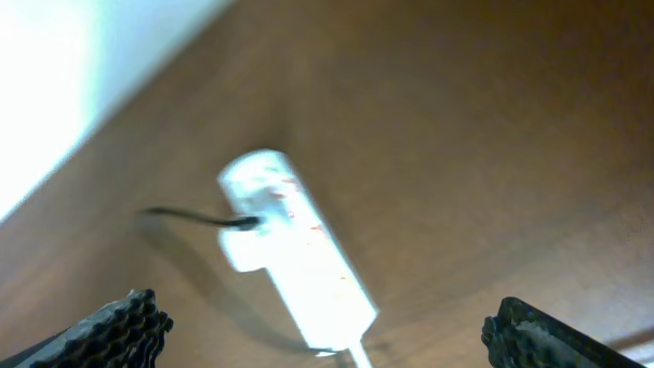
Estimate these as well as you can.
The scene depth at point column 646, row 125 is 27.2 cm.
Looking through the camera, point column 412, row 249 is about 32.5 cm away.
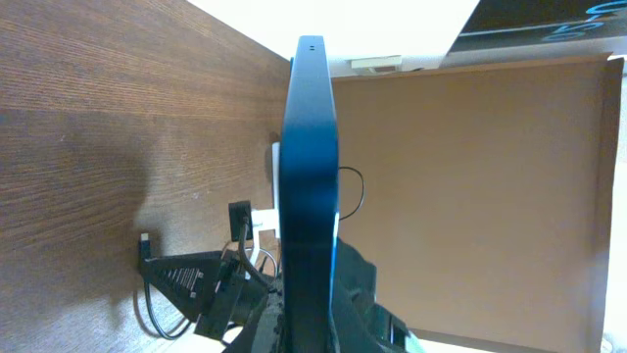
The scene depth at point column 501, row 323 is 93.2 cm.
Looking through the camera, point column 191, row 46 is about 41.7 cm away.
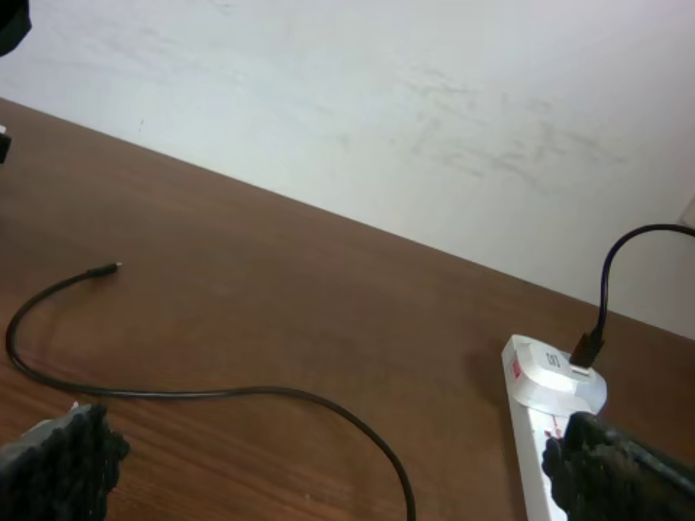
The scene depth at point column 375, row 52 is 54.8 cm.
Looking through the camera, point column 178, row 378 is about 31.8 cm away.
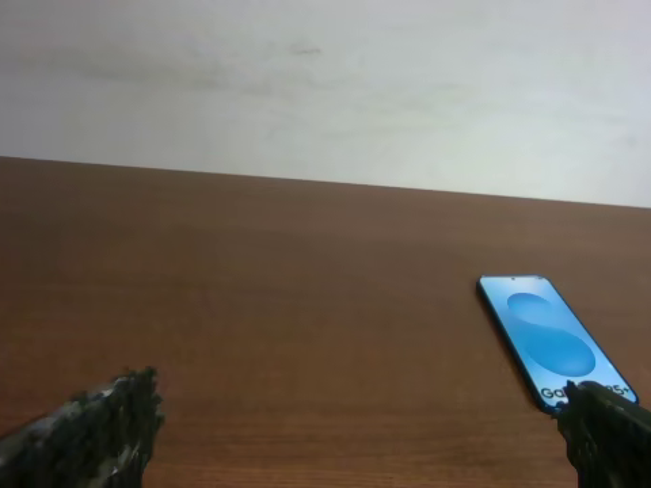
The scene depth at point column 587, row 358 is 32.9 cm.
Looking through the camera, point column 491, row 86 is about 54.7 cm away.
